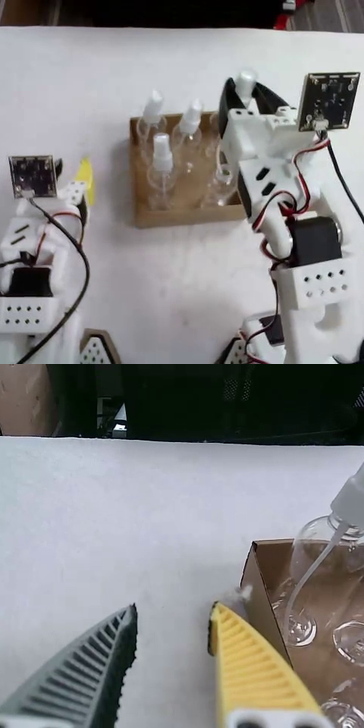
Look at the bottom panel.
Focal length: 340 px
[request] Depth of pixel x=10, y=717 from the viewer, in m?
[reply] 0.072 m
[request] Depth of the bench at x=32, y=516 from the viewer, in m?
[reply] 0.330 m
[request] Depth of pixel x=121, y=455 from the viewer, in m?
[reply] 0.414 m
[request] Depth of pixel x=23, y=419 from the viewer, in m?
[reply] 1.103 m
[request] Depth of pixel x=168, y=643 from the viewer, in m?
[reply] 0.244 m
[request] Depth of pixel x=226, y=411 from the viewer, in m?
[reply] 0.565 m
